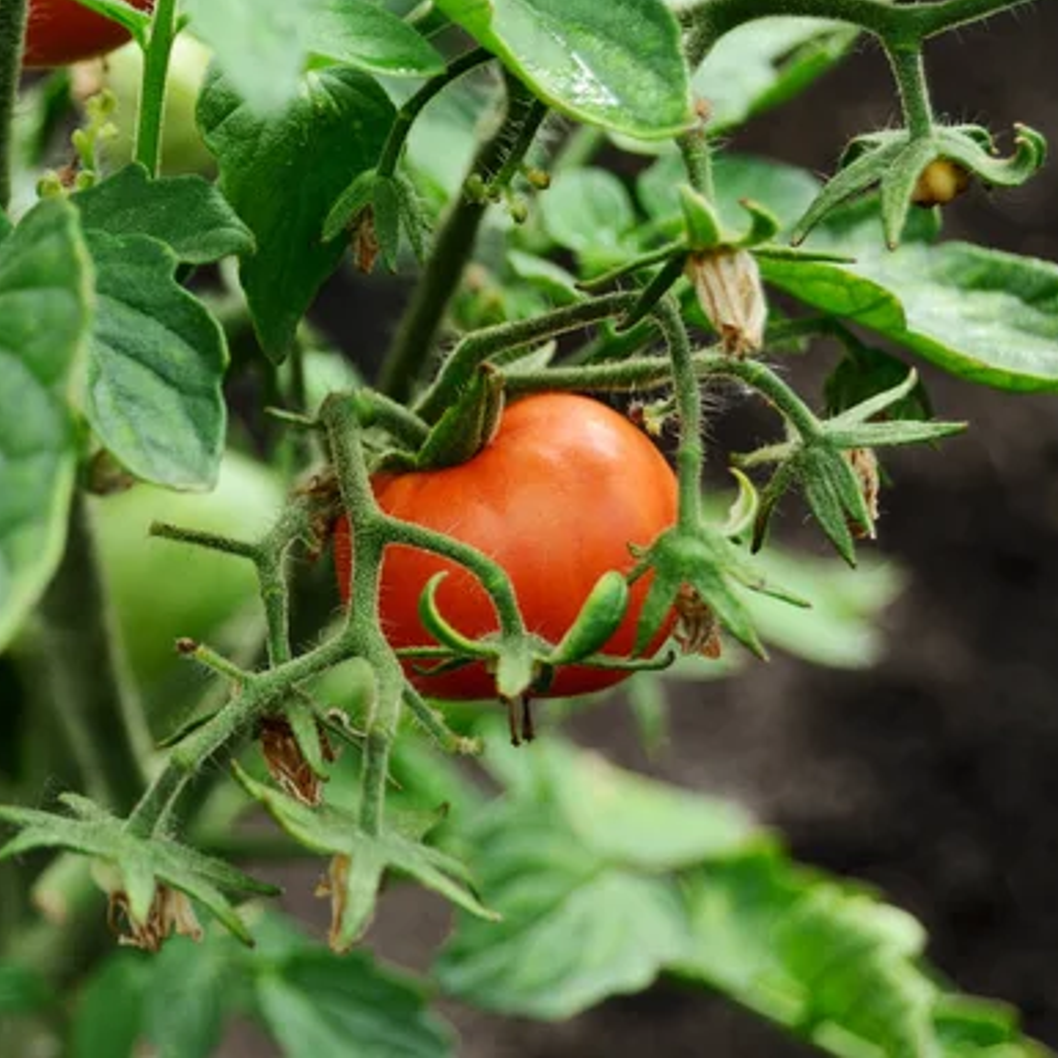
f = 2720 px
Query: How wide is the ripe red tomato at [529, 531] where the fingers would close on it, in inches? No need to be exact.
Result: Approximately 2 in.
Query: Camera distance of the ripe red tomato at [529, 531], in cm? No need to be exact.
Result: Approximately 48 cm.
